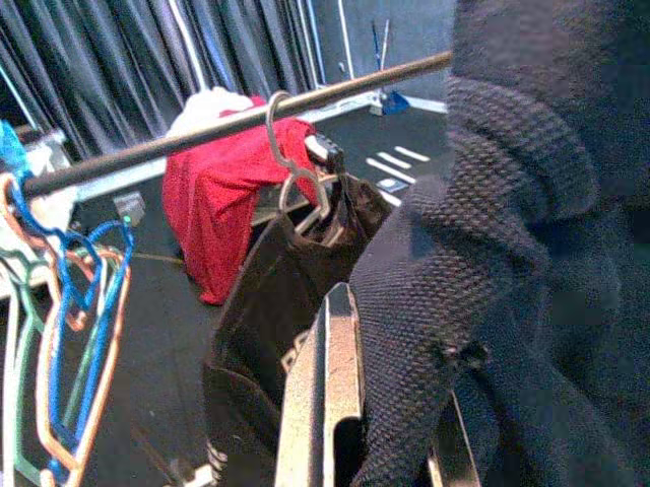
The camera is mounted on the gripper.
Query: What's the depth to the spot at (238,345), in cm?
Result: 38.5 centimeters
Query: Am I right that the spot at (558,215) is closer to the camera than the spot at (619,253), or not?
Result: yes
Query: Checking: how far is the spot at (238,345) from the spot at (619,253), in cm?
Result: 33.6 centimeters
